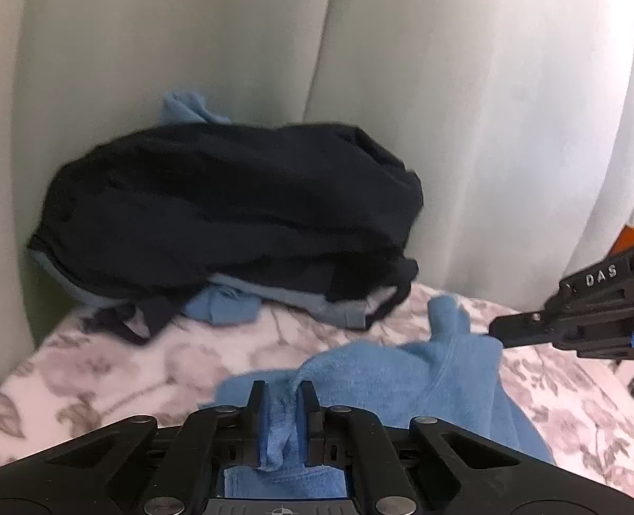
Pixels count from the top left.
What's the distance to point 166,178 from the camera position? A rough figure will do.
It's roughly 30 cm from the lens.
Which object has the greater depth, point 556,397 or point 78,106?
That's point 556,397.
Which of these two is further from the camera: point 271,159, point 417,338?
Point 417,338, it's more distant.
